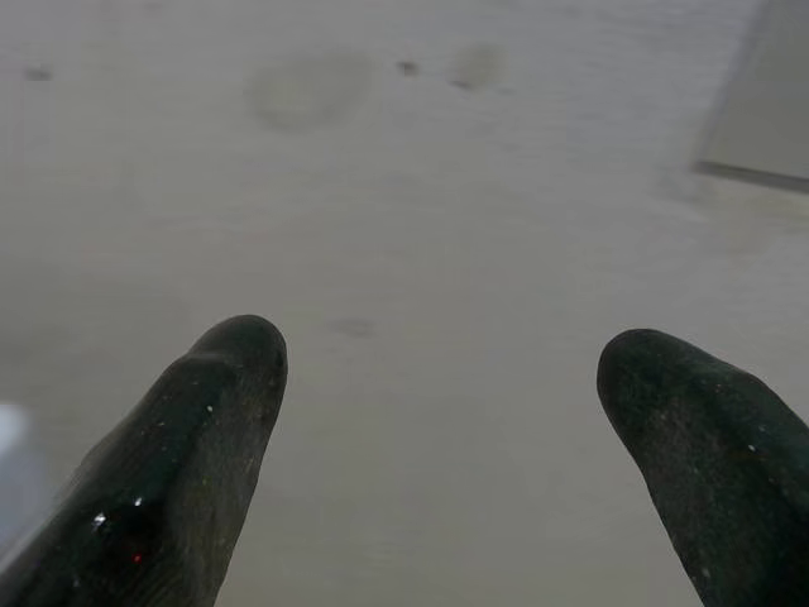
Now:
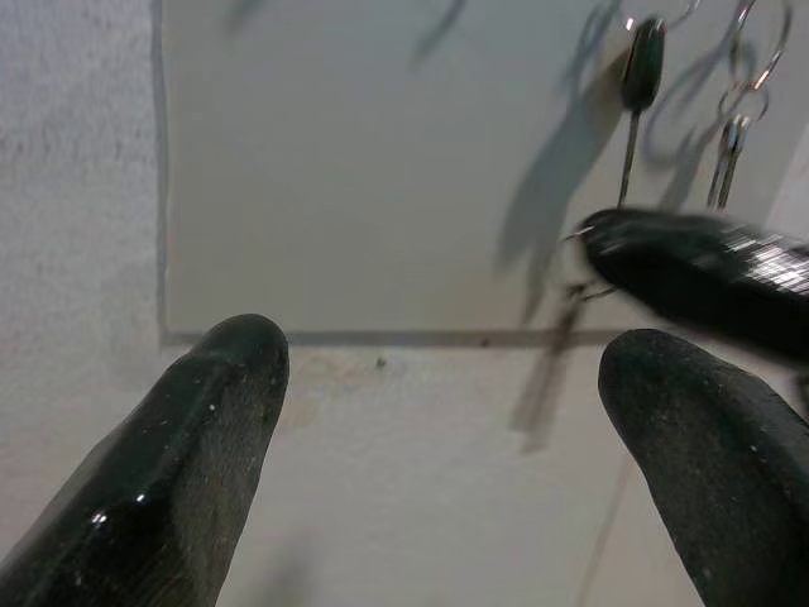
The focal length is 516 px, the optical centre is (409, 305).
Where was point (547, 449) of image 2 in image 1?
out of view
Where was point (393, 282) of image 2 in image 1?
out of view
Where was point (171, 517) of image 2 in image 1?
on the gripper
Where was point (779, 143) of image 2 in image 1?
out of view
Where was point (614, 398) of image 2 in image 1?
on the gripper
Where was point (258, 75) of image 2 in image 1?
out of view
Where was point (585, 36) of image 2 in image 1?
out of view
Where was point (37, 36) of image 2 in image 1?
out of view
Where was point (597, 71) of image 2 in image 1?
out of view
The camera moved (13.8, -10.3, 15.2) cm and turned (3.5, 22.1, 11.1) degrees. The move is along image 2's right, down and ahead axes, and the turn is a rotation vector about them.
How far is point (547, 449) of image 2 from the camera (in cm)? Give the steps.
Same point in image 1: out of view, so can't triangulate
Depth ≈ 30.3 cm
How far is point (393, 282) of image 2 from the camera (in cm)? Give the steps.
Same point in image 1: out of view, so can't triangulate
Depth ≈ 22.5 cm
